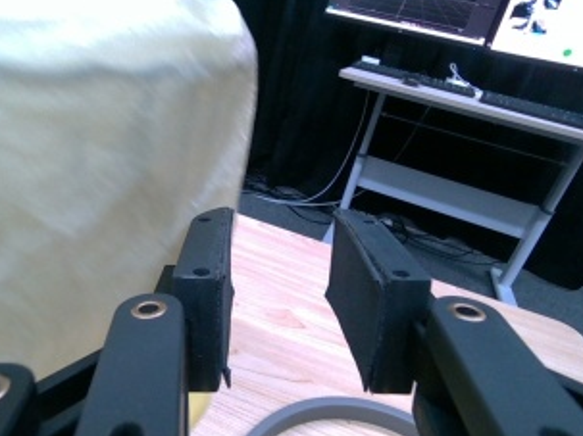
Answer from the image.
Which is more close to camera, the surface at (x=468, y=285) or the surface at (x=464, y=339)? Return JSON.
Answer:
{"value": "surface at (x=464, y=339)"}
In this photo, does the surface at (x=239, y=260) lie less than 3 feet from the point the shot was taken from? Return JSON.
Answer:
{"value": true}
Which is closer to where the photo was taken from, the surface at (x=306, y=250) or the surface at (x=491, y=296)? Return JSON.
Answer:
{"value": "surface at (x=306, y=250)"}
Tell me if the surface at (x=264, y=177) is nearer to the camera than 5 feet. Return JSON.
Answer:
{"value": false}
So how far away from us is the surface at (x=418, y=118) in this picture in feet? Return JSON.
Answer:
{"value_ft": 6.0}
